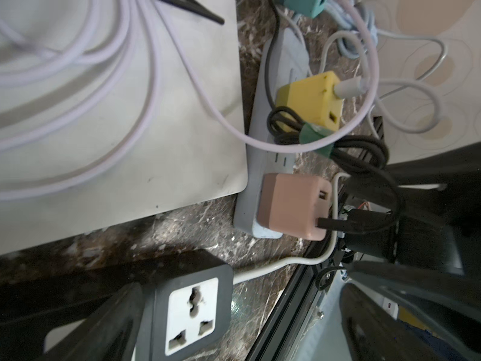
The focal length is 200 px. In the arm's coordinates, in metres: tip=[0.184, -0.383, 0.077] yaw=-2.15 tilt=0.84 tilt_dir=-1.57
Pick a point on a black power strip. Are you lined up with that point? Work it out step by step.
Black power strip: at (193, 306)
Where the gripper would land if it went straight down: (190, 263)
Gap right in the image ≈ -0.001 m
Gap up in the image ≈ -0.024 m
Image right, in the arm's axes = (cos(yaw), sin(yaw)) = (cos(-2.15), sin(-2.15)) = (-0.547, -0.837)
Image up, in the arm's axes = (-sin(yaw), cos(yaw)) = (0.837, -0.547)
Move = gap right * image right + gap up * image up = -0.001 * (-0.547, -0.837) + (-0.024) * (0.837, -0.547) = (-0.020, 0.014) m
Goal = tip + move = (0.184, -0.383) + (-0.020, 0.014) = (0.164, -0.369) m
Distance to move = sqrt((-0.020)^2 + 0.014^2) = 0.024 m
Lined up (within 0.02 m)? 0.024 >= 0.02, so no
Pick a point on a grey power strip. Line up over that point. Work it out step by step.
Grey power strip: at (257, 174)
Where the gripper would land if it went straight down: (190, 263)
Gap right in the image ≈ 0.068 m
Gap up in the image ≈ 0.051 m
Image right, in the arm's axes = (cos(yaw), sin(yaw)) = (cos(-2.15), sin(-2.15)) = (-0.547, -0.837)
Image up, in the arm's axes = (-sin(yaw), cos(yaw)) = (0.837, -0.547)
Move = gap right * image right + gap up * image up = 0.068 * (-0.547, -0.837) + 0.051 * (0.837, -0.547) = (0.005, -0.085) m
Goal = tip + move = (0.184, -0.383) + (0.005, -0.085) = (0.189, -0.468) m
Distance to move = sqrt(0.005^2 + (-0.085)^2) = 0.085 m
Lined up to begin with (within 0.02 m)? 0.085 >= 0.02, so no
